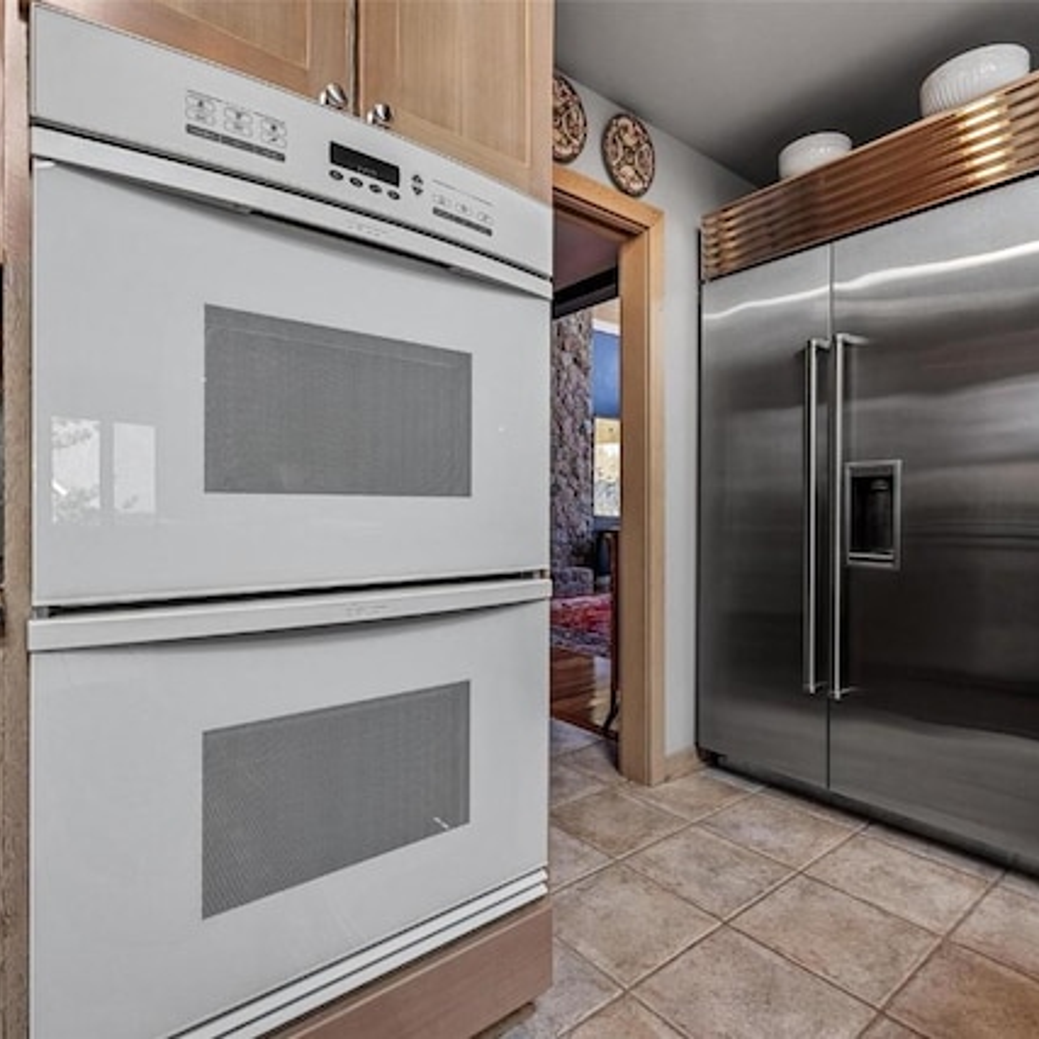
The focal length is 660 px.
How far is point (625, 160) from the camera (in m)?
2.266
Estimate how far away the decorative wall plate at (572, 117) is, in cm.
207.8
